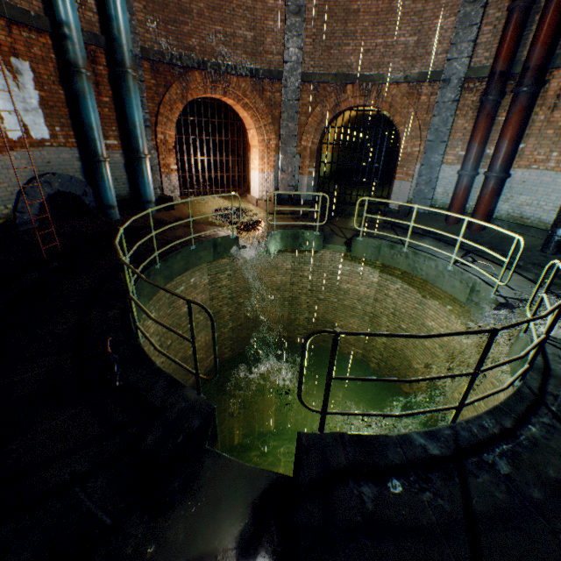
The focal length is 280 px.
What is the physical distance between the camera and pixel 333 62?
10.2 metres

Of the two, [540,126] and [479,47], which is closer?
[540,126]

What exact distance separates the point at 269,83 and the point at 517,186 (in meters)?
9.00

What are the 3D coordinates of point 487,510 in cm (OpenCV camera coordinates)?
(168, 187, 228)

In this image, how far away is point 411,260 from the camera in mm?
8195

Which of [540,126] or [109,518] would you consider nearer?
[109,518]

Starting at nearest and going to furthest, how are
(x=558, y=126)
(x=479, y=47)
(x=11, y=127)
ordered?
1. (x=11, y=127)
2. (x=558, y=126)
3. (x=479, y=47)

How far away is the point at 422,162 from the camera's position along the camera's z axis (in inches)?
402

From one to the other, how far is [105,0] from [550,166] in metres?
12.5

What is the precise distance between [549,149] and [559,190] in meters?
1.19

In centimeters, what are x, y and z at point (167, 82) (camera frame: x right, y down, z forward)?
(-364, -639, 906)

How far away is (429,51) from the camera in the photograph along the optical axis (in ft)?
30.1

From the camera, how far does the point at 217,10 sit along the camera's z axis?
905 centimetres

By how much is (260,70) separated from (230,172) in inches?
188

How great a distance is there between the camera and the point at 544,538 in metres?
2.13

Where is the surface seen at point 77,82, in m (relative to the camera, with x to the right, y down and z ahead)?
(-5.02, -4.89, 6.93)

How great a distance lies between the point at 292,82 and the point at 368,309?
28.8 feet

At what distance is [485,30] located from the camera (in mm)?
8273

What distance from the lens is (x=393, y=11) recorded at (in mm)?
9219

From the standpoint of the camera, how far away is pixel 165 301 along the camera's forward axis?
754 cm

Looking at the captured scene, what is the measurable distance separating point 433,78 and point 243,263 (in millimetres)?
8809

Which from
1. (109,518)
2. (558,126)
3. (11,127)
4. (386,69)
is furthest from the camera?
(386,69)
